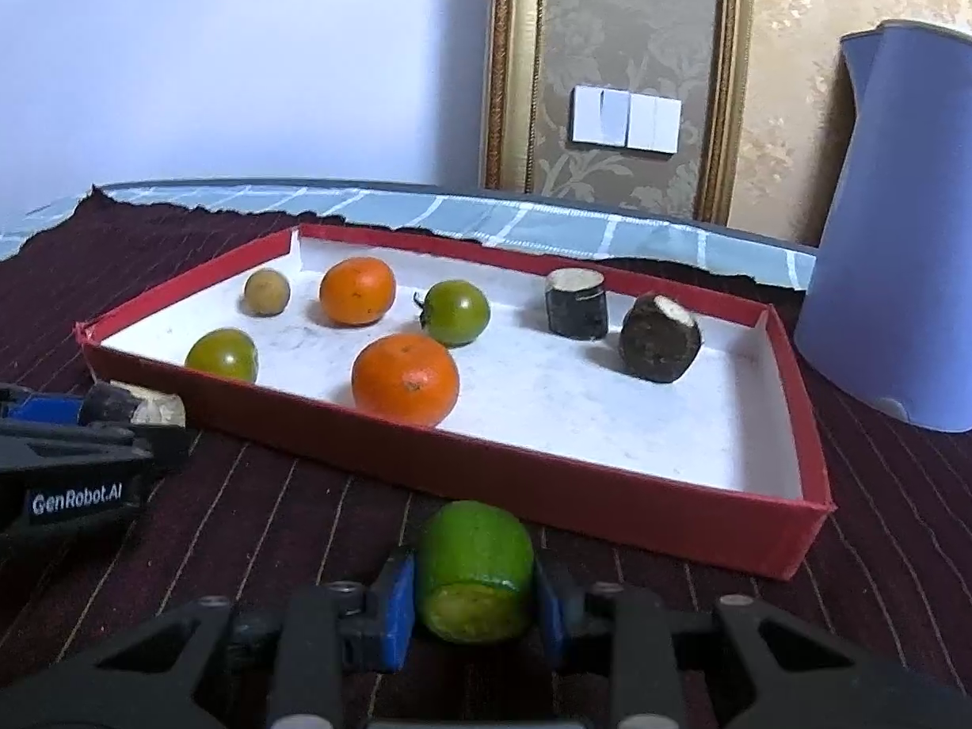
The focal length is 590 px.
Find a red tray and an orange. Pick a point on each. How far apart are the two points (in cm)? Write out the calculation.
Red tray: pixel (707, 467), depth ≈ 23.0 cm
Orange: pixel (404, 377), depth ≈ 22.6 cm
Gap in the image plane ≈ 12.8 cm
Depth gap = 23.0 - 22.6 = 0.4 cm
Distance = sqrt(gap in the image plane^2 + depth gap^2) = sqrt(12.8^2 + 0.4^2) = 12.8 cm
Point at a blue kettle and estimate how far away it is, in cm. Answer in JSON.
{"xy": [919, 309], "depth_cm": 25.3}
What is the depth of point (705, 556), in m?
0.18
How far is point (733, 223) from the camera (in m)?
0.95
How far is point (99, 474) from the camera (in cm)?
12.1
